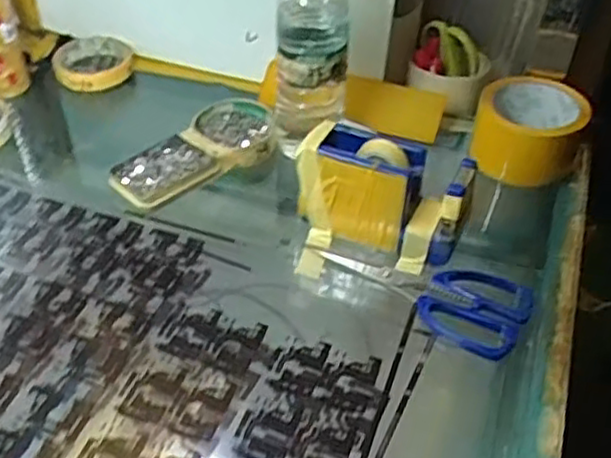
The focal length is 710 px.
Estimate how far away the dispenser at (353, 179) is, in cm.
57.5
